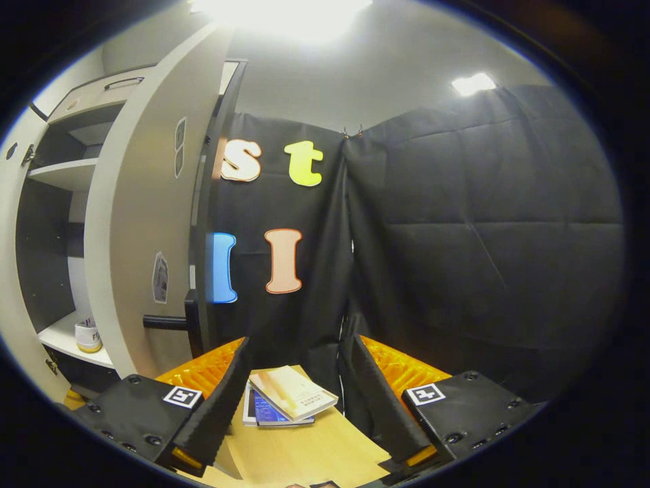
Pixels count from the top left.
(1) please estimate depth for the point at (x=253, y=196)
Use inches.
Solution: 31.4
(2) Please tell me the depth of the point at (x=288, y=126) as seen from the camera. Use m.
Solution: 0.953
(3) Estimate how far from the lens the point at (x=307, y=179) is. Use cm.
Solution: 96.6
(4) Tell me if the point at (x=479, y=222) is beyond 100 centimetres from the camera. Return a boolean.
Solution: False
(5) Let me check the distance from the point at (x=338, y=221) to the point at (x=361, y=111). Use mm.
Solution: 827
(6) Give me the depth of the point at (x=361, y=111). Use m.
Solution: 1.090
